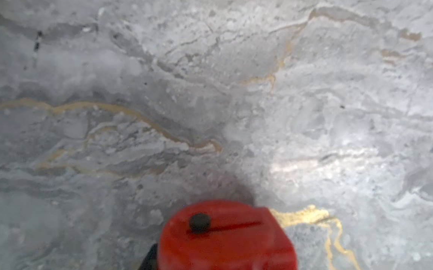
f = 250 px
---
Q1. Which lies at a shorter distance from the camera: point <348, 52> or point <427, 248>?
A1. Point <348, 52>.

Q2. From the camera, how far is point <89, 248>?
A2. Approximately 10.0 cm.

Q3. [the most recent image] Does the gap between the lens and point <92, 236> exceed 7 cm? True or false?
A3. True.

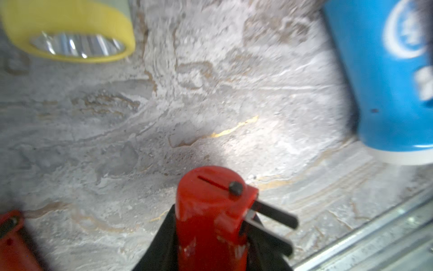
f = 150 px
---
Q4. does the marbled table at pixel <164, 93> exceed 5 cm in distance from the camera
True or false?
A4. True.

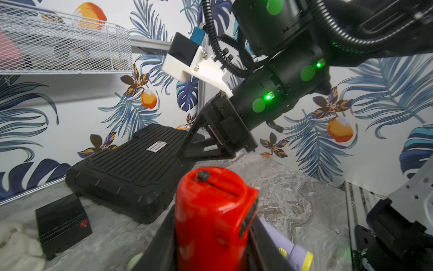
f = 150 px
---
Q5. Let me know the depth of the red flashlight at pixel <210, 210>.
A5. Approximately 6.0 cm.

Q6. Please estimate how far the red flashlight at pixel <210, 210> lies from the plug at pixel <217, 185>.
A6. Approximately 1.4 cm.

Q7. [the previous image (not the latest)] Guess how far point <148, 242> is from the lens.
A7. Approximately 12.5 cm.

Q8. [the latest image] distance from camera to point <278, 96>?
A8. Approximately 17.3 cm.

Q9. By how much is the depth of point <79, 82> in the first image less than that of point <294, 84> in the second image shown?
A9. 3.3 cm.

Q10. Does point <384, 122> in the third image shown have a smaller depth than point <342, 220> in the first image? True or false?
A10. False.

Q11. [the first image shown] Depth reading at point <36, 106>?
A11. Approximately 8.4 cm.

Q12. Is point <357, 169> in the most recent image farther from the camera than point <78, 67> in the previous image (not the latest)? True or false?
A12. True.

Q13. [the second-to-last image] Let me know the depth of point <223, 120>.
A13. Approximately 11.4 cm.

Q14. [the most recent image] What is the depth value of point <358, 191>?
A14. Approximately 53.2 cm.

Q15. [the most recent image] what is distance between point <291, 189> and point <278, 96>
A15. Approximately 45.2 cm.

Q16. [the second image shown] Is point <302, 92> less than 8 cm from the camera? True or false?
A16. False.

